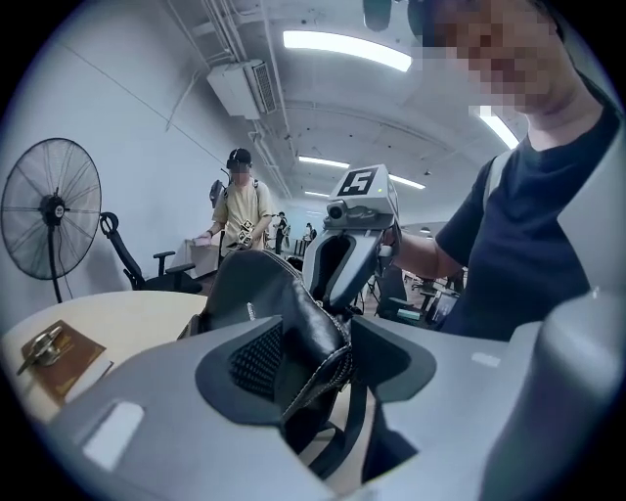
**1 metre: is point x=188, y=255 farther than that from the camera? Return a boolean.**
True

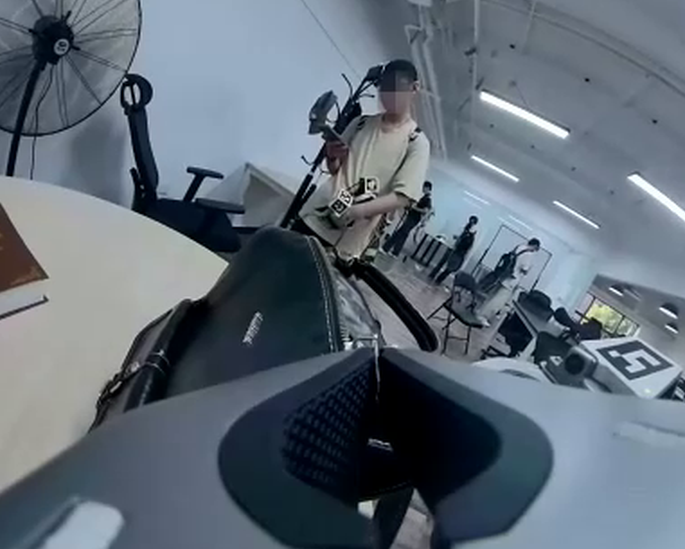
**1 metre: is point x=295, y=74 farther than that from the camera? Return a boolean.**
True

